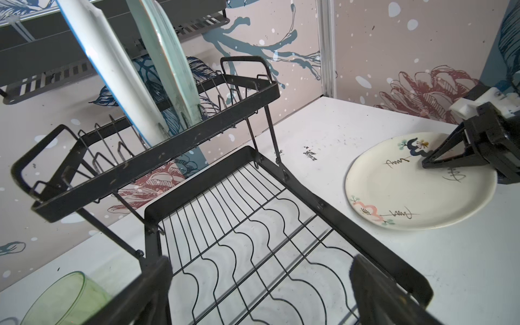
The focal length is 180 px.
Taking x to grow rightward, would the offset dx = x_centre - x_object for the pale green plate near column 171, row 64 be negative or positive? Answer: Positive.
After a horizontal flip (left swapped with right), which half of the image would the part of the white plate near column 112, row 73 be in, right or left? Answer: Right.
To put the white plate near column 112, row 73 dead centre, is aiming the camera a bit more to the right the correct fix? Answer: No.
